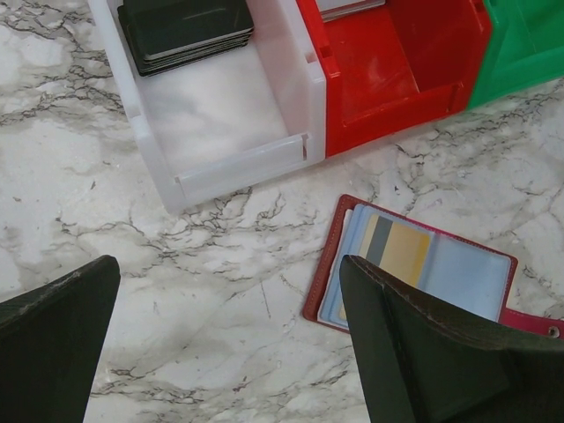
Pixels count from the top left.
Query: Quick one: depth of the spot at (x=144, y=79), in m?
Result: 0.29
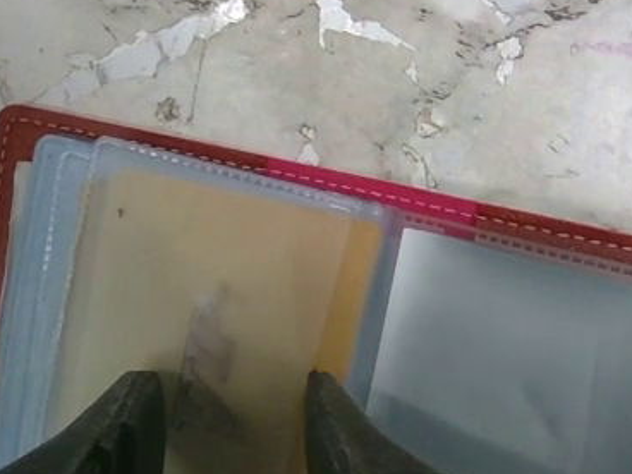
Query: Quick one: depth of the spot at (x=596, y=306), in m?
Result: 0.15
